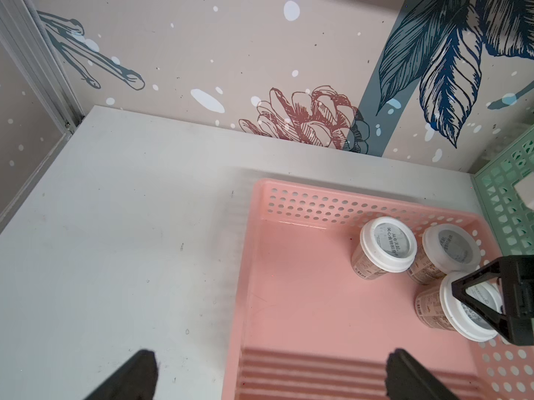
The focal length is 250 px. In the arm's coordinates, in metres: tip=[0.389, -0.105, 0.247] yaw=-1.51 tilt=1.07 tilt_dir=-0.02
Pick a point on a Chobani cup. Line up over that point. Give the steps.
Chobani cup: at (386, 250)
Spot straight below the gripper: (241, 383)
Gap right in the image ≈ 0.174 m
Gap up in the image ≈ 0.135 m
Image right, in the arm's axes = (cos(yaw), sin(yaw)) = (cos(-1.51), sin(-1.51)) = (0.061, -0.998)
Image up, in the arm's axes = (-sin(yaw), cos(yaw)) = (0.998, 0.061)
Move = gap right · image right + gap up · image up = 0.174 · (0.061, -0.998) + 0.135 · (0.998, 0.061) = (0.145, -0.165) m
Target = tip + move = (0.389, -0.105) + (0.145, -0.165) = (0.534, -0.270) m
Distance to move = √(0.145² + (-0.165)²) = 0.220 m
Lined up already (within 0.02 m)? 0.220 ≥ 0.02, so no
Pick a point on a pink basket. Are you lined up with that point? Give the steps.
Pink basket: at (319, 326)
Spot straight below the gripper: (241, 383)
Gap right in the image ≈ 0.099 m
Gap up in the image ≈ 0.061 m
Image right, in the arm's axes = (cos(yaw), sin(yaw)) = (cos(-1.51), sin(-1.51)) = (0.061, -0.998)
Image up, in the arm's axes = (-sin(yaw), cos(yaw)) = (0.998, 0.061)
Move = gap right · image right + gap up · image up = 0.099 · (0.061, -0.998) + 0.061 · (0.998, 0.061) = (0.067, -0.095) m
Target = tip + move = (0.389, -0.105) + (0.067, -0.095) = (0.456, -0.200) m
Distance to move = √(0.067² + (-0.095)²) = 0.116 m
Lined up (within 0.02 m)? 0.116 ≥ 0.02, so no
